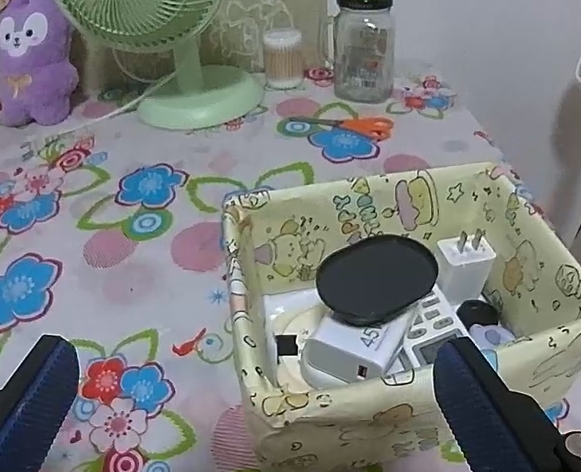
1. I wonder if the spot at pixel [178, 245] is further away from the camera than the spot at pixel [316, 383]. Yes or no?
Yes
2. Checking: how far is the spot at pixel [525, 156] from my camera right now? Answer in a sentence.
That's 86.8 cm.
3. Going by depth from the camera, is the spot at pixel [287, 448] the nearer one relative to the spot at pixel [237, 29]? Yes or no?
Yes
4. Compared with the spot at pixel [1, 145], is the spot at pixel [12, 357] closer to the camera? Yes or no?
Yes
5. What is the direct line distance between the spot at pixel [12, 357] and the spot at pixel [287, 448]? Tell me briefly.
Just about 24.2 cm.
